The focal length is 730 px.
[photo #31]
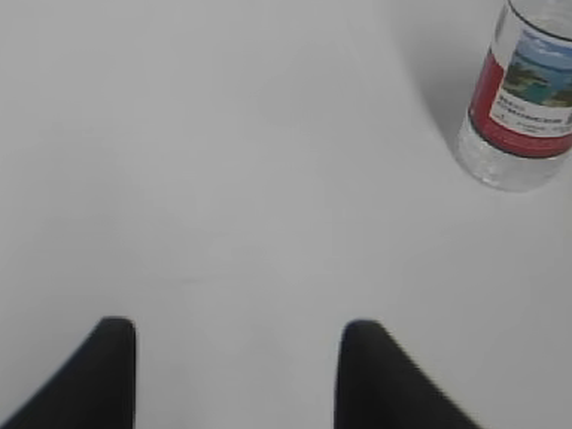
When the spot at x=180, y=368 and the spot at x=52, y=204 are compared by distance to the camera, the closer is the spot at x=180, y=368.
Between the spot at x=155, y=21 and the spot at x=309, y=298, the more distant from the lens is the spot at x=155, y=21.
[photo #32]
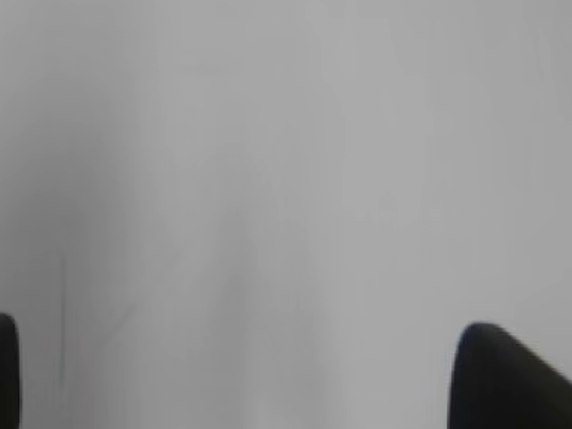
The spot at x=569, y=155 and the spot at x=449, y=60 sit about 6.8 cm from each other.
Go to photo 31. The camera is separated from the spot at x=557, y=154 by 43.2 cm.
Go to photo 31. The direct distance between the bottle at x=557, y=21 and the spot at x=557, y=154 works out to 9.3 cm.
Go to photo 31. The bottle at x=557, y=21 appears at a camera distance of 36.4 cm.
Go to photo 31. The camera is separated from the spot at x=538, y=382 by 38.2 cm.
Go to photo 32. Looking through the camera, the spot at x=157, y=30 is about 33.4 cm away.
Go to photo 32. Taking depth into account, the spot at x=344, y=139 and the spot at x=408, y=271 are 6.4 cm apart.
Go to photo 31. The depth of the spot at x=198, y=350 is 38.2 cm.
